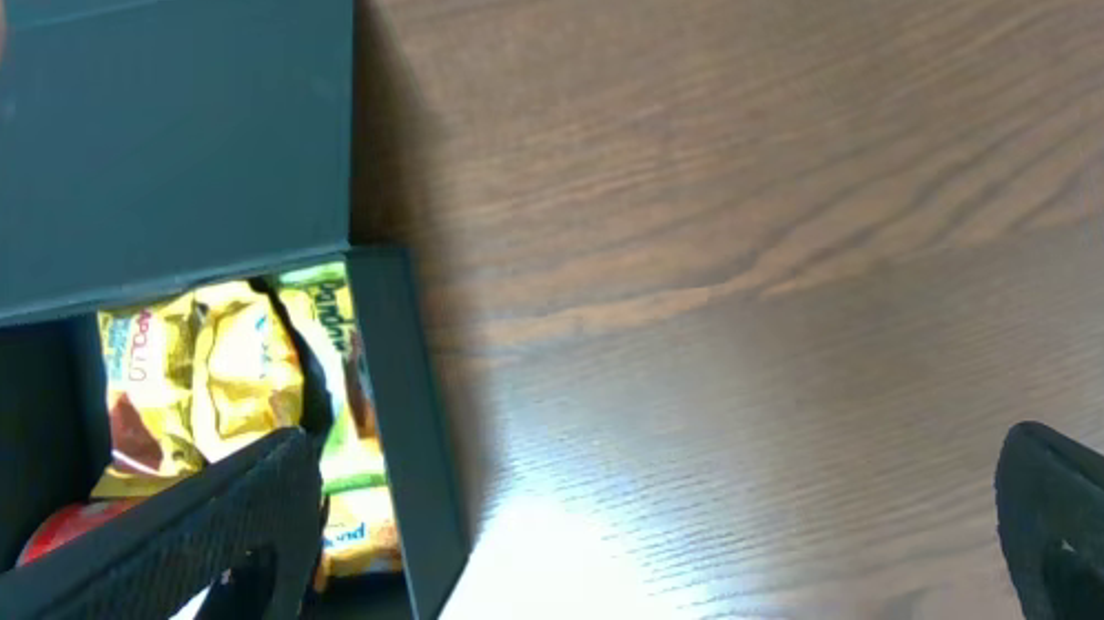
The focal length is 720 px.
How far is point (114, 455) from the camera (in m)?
0.371
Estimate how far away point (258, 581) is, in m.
0.084
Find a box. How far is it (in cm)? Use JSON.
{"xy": [158, 173], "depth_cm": 34.9}
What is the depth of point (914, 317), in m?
0.403
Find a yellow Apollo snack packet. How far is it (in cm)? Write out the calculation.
Position in the image: (247, 397)
Opposite edges: (193, 372), (302, 372)
Size in the image = 302 - 193 = 109 px
Actual size ≈ 5.4 cm
Depth = focal length * actual size / size in the image = 720 * 5.4 / 109 = 35.7 cm
